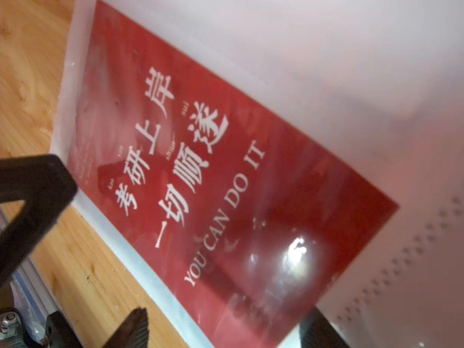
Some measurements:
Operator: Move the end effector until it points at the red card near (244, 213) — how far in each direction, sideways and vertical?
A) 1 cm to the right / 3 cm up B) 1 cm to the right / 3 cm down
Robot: A
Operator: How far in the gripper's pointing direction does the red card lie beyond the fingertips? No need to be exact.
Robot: 3 cm
